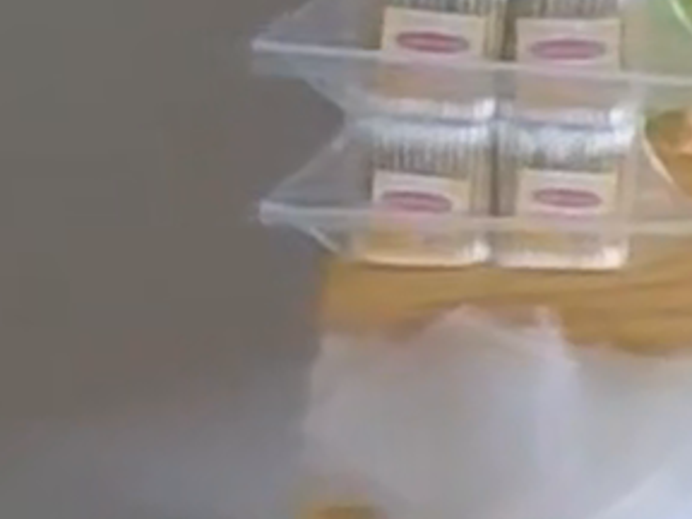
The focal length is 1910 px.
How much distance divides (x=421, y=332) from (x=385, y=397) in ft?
0.14

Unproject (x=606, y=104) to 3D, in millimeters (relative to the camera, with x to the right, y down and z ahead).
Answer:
(102, -60, 738)

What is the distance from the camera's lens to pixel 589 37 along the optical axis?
2.339 feet

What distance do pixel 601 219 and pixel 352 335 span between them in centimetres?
11.2

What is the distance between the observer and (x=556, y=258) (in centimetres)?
79.4

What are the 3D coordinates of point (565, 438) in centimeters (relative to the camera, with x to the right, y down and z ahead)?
(8.0, 6.5, 69.1)

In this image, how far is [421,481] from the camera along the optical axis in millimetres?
695

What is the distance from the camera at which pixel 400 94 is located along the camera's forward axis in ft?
2.44

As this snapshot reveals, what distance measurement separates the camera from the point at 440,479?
0.69 meters

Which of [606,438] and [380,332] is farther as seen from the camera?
[380,332]

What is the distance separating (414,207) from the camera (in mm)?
774

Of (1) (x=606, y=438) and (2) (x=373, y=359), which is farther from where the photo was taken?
(2) (x=373, y=359)

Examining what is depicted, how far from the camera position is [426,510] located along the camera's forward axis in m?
0.69

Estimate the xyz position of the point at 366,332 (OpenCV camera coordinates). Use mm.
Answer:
(8, 30, 773)

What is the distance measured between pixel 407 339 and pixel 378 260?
1.85 inches

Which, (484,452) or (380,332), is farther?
(380,332)

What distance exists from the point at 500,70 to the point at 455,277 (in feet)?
0.34

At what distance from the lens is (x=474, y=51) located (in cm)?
72.6

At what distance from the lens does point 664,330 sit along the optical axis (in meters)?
0.77

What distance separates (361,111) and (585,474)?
0.561 feet

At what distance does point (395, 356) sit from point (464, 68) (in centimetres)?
11.8
